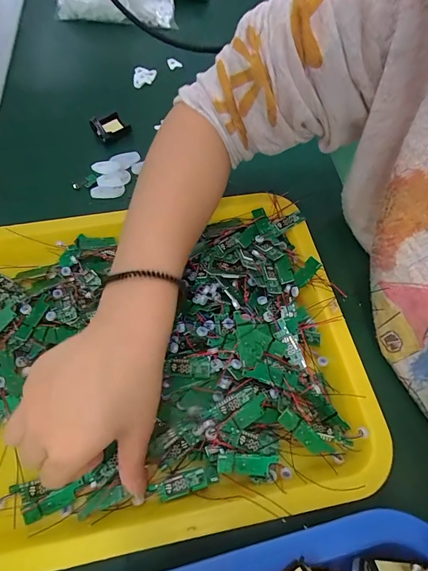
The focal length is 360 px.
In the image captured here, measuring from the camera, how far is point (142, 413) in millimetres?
219

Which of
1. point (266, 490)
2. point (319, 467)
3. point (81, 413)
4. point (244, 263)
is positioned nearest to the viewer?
point (81, 413)

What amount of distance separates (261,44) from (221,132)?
65 mm

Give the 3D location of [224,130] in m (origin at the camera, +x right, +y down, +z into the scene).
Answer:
(0.008, -0.118, 0.273)

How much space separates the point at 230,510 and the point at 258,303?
14.8cm

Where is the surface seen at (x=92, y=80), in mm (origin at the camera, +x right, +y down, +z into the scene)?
(-244, -410, 714)

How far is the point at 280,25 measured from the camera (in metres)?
0.214

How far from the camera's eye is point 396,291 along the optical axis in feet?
0.848

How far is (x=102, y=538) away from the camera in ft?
0.703

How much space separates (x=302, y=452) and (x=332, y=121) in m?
0.230

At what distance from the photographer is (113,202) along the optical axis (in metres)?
0.383

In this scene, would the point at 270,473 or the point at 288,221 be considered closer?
the point at 270,473

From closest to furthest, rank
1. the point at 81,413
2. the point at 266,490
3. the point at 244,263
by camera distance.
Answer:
the point at 81,413 < the point at 266,490 < the point at 244,263

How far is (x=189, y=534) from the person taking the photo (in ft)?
0.710

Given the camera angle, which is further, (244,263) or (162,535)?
(244,263)

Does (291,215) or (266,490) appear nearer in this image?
(266,490)

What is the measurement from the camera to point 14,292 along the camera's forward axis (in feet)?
1.039

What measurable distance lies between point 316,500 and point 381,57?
267mm

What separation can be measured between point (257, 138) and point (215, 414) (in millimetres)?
203

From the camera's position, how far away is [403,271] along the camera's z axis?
0.245 meters

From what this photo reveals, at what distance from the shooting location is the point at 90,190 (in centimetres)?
39.0

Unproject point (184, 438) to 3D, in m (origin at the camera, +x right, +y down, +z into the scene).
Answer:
(-0.021, 0.109, 0.255)

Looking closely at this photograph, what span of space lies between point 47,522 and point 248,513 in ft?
0.440
